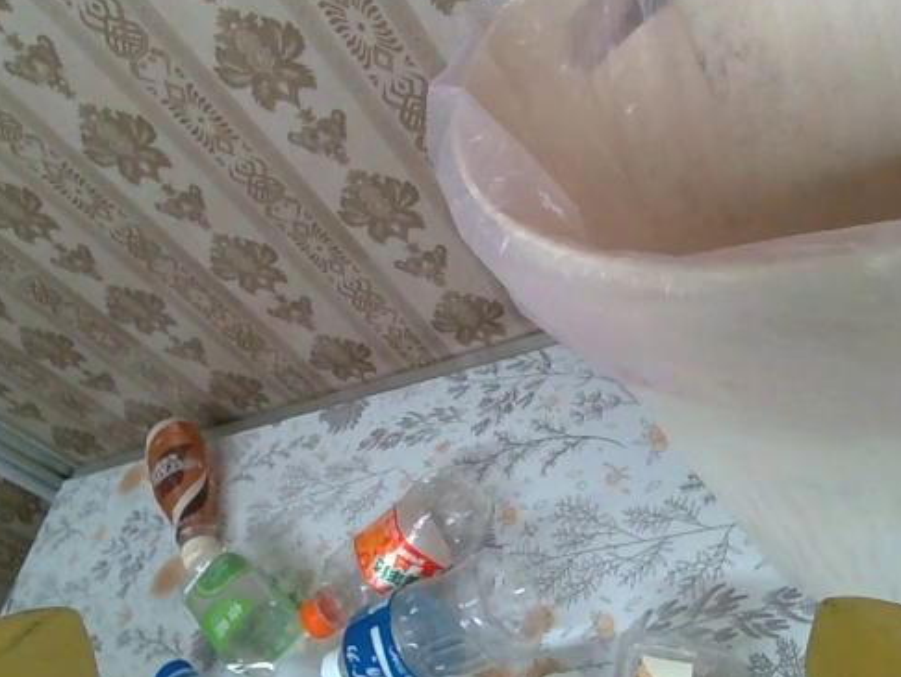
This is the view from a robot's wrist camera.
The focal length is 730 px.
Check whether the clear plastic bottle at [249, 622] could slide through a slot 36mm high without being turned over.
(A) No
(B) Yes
(A) No
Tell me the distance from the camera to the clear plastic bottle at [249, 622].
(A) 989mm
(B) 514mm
(B) 514mm
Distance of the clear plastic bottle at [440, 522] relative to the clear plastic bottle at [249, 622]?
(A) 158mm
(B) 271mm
(A) 158mm
